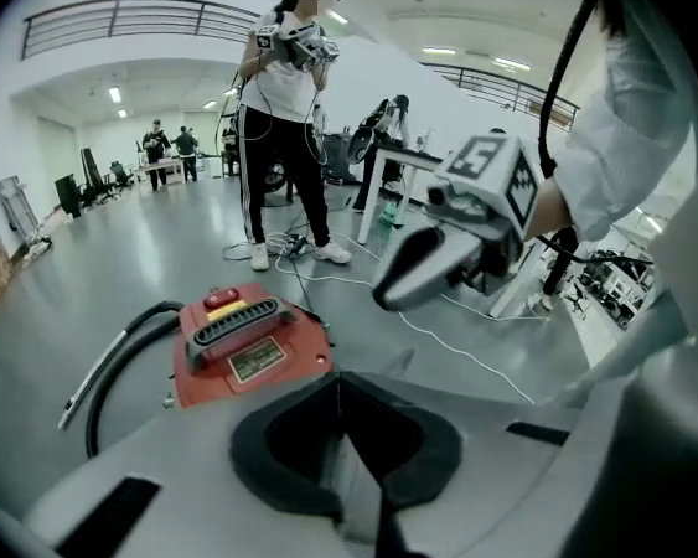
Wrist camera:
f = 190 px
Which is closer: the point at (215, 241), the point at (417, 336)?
The point at (417, 336)

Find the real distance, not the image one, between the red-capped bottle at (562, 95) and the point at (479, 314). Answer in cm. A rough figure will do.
Not in this picture

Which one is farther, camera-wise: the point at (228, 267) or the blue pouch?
No blue pouch in view

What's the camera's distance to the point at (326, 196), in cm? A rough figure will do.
~279 cm

